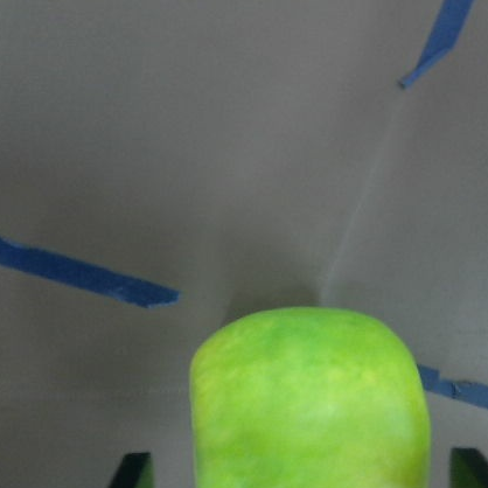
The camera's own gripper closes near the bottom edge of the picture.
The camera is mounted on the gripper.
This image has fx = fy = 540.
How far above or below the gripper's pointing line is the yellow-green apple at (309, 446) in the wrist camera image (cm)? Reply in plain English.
Nudge it 1.2 cm up.
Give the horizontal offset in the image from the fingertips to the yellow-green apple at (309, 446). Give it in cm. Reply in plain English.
Roughly 0.2 cm right.
